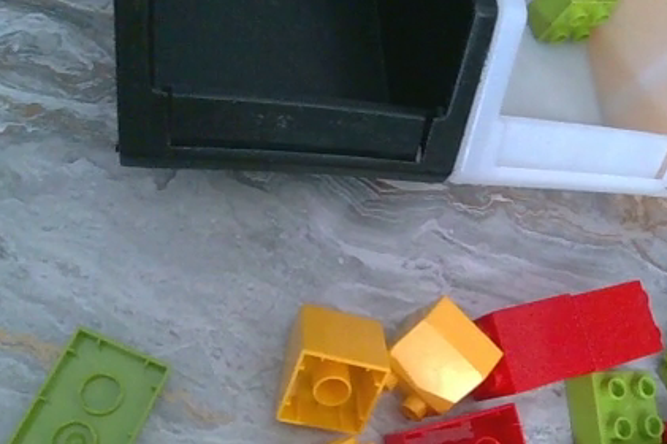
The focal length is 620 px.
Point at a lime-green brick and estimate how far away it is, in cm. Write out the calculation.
Location: (612, 405)
Edges: (570, 415), (657, 405)
Size in pixels = √((657 − 570)² + (415 − 405)²) = 88 px
Physical size ≈ 3.7 cm
Distance from the camera = focal length × physical size ÷ size in pixels = 620 × 3.7 ÷ 88 = 26.1 cm
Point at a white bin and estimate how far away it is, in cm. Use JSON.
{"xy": [612, 111], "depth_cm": 32.0}
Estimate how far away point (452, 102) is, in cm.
22.6
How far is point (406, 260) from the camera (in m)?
0.262
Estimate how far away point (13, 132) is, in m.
0.217
